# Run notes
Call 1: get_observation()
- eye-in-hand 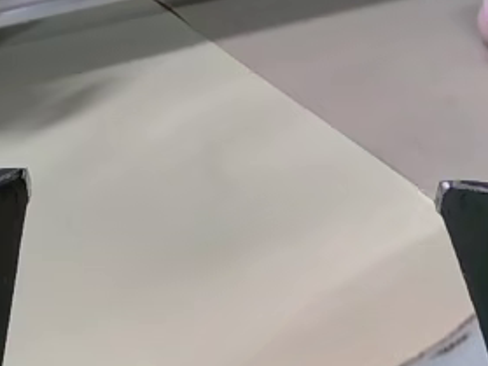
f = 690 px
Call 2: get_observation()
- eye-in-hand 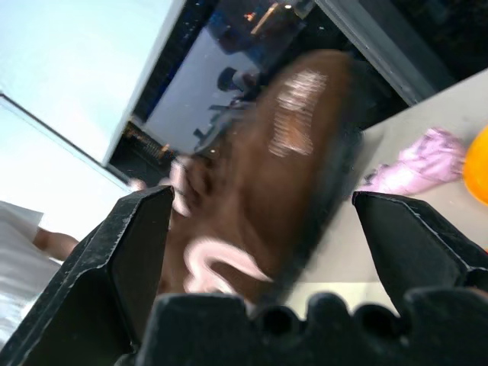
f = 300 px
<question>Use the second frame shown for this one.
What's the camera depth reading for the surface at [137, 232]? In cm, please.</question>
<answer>6.8cm.</answer>
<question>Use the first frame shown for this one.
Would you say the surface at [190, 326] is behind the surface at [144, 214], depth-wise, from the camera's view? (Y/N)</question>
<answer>N.</answer>
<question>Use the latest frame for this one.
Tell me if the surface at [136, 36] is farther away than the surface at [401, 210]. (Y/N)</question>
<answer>Y.</answer>
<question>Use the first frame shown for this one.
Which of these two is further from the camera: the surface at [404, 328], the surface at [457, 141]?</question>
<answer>The surface at [457, 141].</answer>
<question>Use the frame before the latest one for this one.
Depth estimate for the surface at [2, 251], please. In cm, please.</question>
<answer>8.8cm.</answer>
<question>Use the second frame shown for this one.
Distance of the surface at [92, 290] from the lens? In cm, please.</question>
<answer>5.8cm.</answer>
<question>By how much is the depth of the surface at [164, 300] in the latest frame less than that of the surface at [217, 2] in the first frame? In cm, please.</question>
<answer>47.9cm.</answer>
